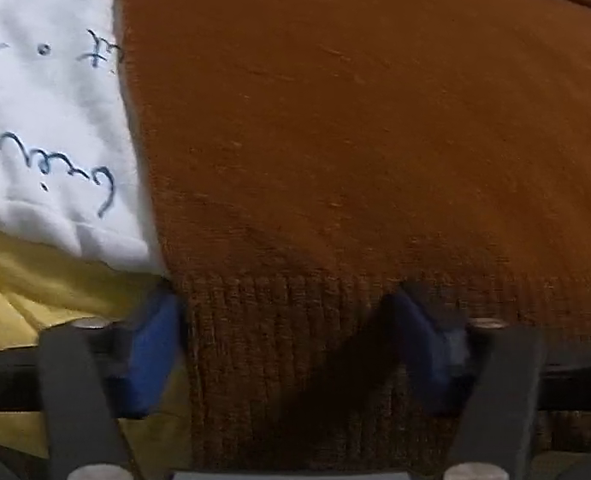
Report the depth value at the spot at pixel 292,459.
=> About 5.8 inches from the camera.
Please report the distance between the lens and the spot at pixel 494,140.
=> Approximately 8.7 inches.
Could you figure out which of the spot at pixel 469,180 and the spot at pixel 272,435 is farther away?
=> The spot at pixel 469,180 is deeper.
